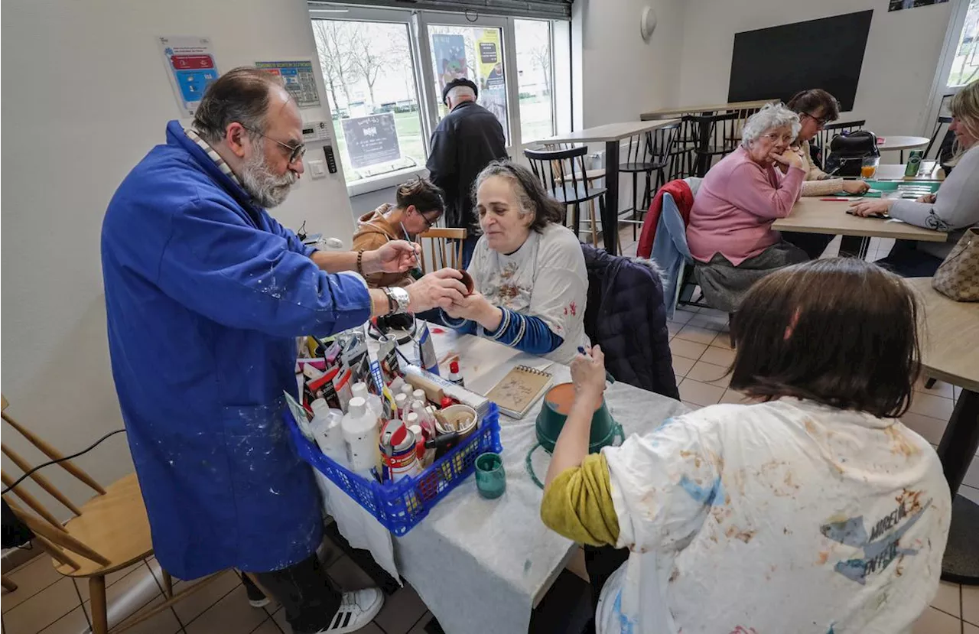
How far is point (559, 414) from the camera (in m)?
1.002
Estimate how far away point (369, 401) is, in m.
0.945
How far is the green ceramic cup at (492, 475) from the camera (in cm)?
91.0
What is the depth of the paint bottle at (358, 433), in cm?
88.4
